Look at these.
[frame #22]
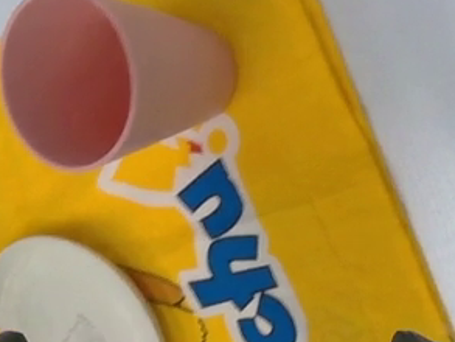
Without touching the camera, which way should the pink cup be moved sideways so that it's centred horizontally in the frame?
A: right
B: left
A
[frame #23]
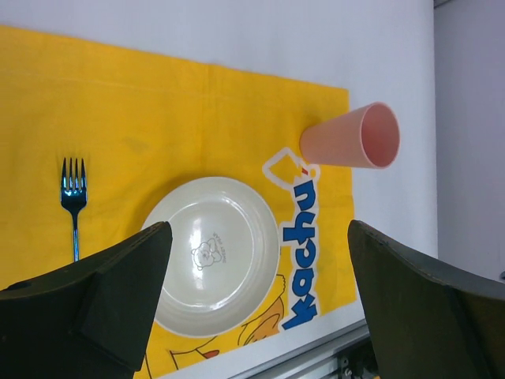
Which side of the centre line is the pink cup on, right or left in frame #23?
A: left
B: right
B
